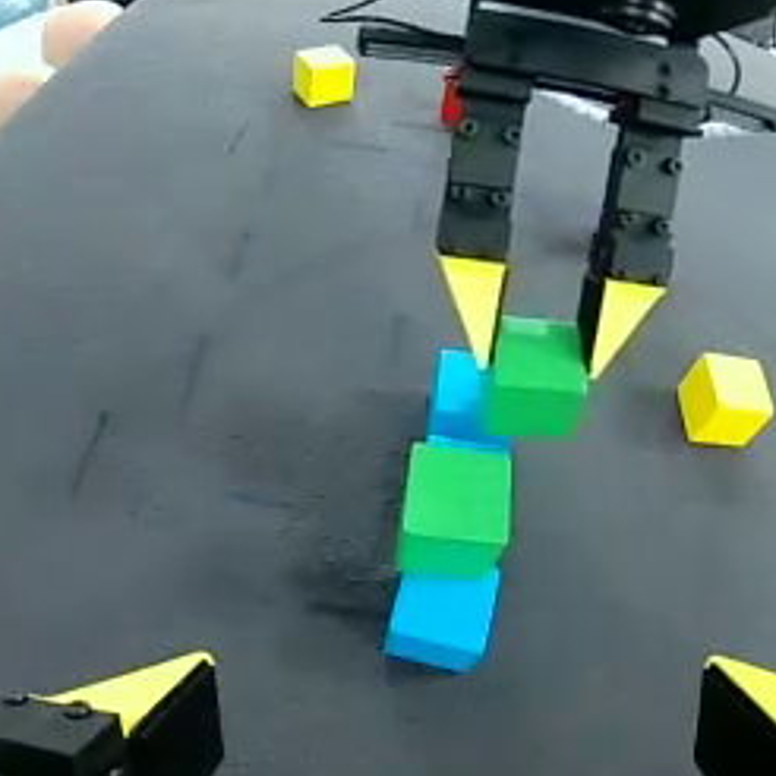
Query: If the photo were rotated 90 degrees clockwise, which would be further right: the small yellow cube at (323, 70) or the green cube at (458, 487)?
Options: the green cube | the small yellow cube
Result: the small yellow cube
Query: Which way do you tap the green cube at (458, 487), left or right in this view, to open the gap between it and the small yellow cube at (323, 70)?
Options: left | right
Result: right
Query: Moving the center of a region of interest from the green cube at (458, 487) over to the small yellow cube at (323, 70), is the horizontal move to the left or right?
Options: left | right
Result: left
